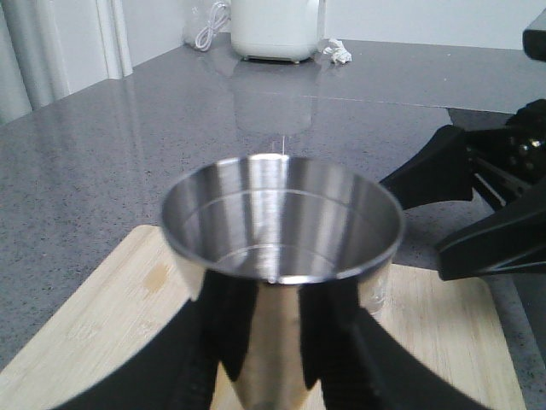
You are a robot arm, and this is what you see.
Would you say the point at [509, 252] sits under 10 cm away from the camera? no
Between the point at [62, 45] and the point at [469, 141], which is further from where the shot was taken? I'd go with the point at [62, 45].
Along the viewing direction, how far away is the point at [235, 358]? About 8.5 cm from the camera.
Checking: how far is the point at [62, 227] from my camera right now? Somewhere near 38.2 cm.
